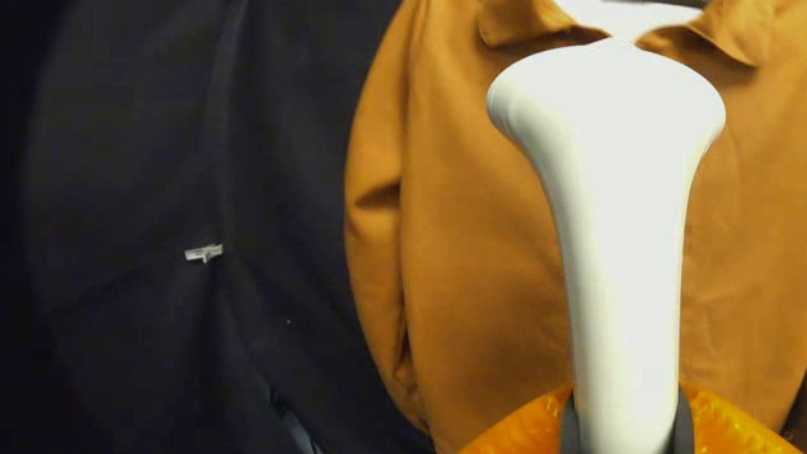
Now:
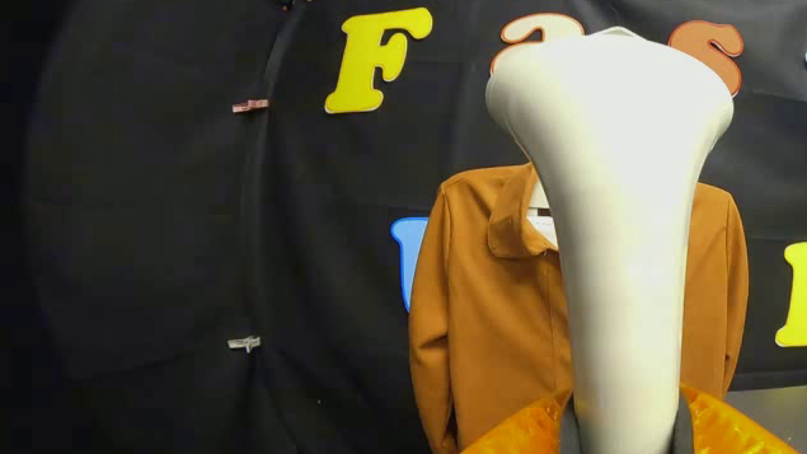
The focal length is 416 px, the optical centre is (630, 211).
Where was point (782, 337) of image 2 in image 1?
out of view
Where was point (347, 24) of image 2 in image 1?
out of view
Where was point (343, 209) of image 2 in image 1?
[318, 78]
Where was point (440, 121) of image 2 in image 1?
out of view
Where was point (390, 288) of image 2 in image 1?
hidden
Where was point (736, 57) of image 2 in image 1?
out of view
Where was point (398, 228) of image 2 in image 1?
hidden
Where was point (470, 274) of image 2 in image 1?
[438, 72]
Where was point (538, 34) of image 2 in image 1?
out of view
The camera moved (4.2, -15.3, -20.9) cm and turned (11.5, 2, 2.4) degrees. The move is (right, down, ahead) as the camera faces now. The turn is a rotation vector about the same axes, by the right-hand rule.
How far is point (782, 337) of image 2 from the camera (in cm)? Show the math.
In image 1: out of view, so can't triangulate
Estimated depth ≈ 103.0 cm
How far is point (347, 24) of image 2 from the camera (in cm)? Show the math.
In image 1: out of view, so can't triangulate
Estimated depth ≈ 90.3 cm
